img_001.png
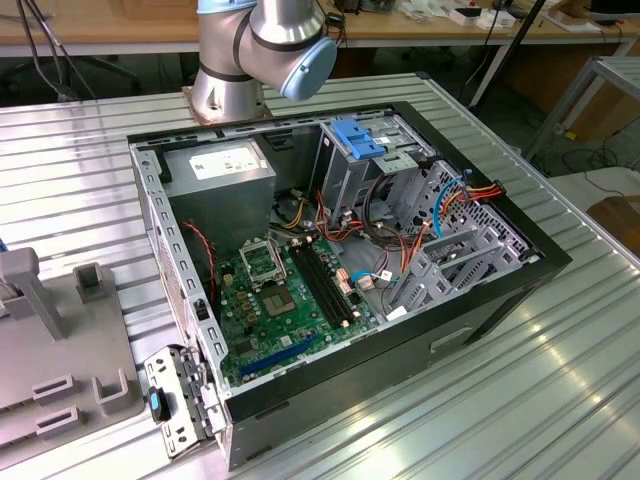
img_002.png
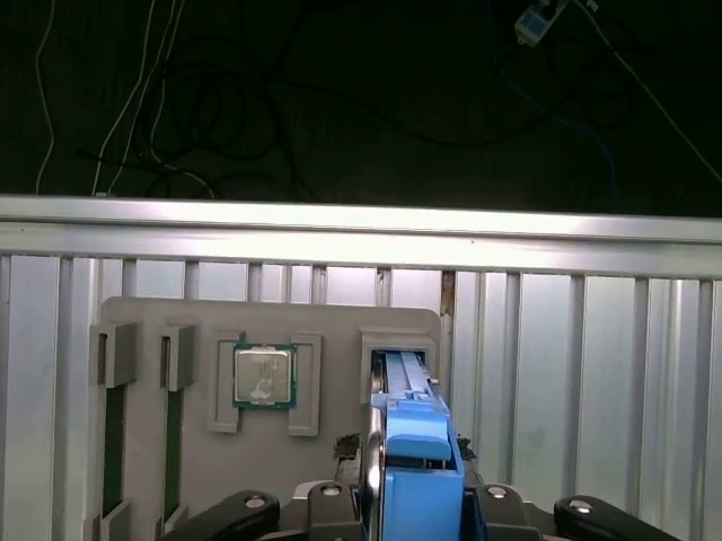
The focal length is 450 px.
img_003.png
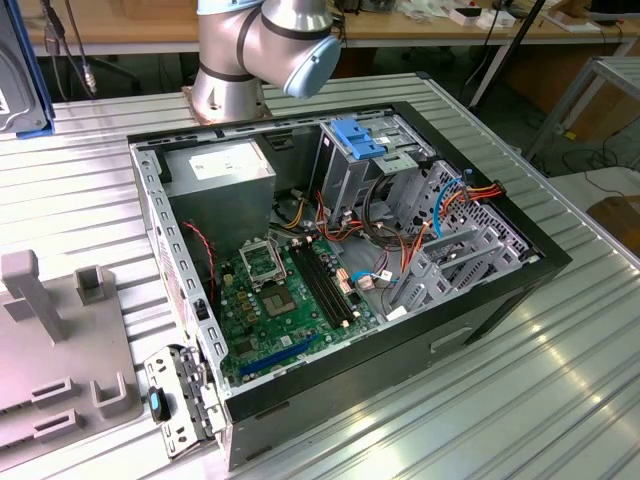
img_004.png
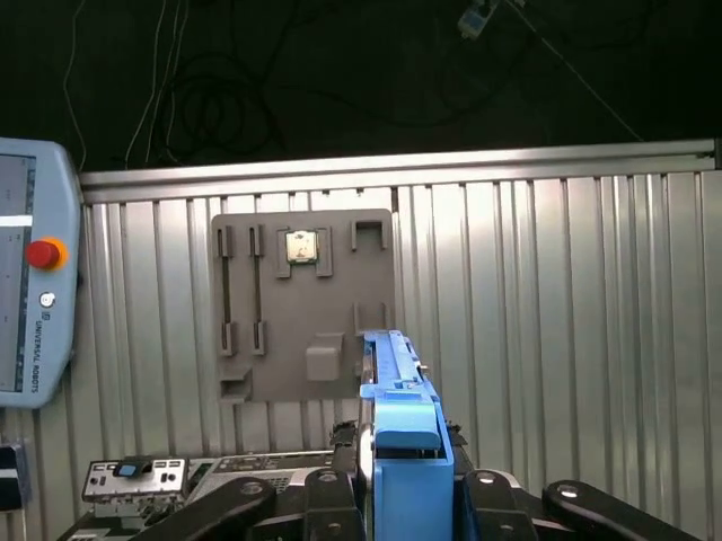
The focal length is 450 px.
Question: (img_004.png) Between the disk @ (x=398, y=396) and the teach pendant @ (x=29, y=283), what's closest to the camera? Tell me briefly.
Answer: The disk is in front.

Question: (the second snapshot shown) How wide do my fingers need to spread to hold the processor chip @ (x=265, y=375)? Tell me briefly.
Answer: Close to 1.4 inches.

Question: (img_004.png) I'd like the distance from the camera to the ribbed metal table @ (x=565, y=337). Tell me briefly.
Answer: Depth: 20.6 inches.

